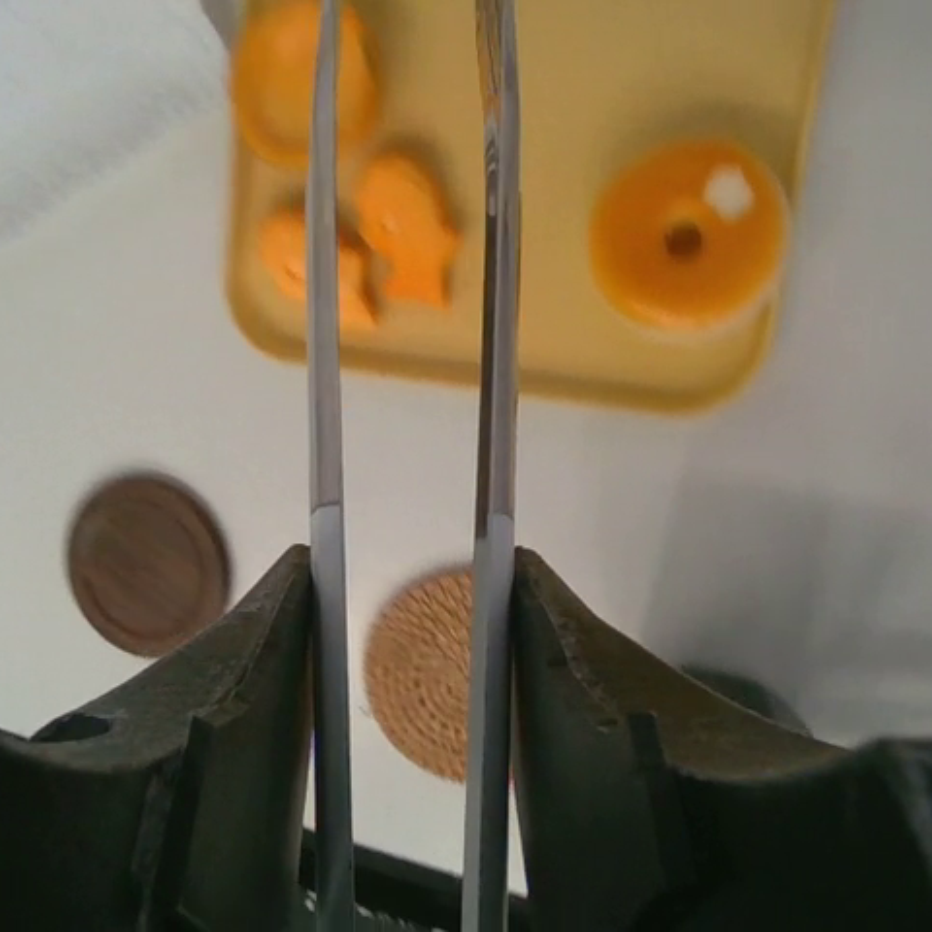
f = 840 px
Q: A gripper heading camera-right to come level with the round orange toy tart near column 688, row 224 halts here. Which error is this, overshot or stopped short?
A: Stopped short.
Q: Someone facing the camera is told to glance toward the round orange toy tart near column 688, row 224. With 12 o'clock straight ahead, should they glance nearer 9 o'clock or 3 o'clock?
A: 9 o'clock.
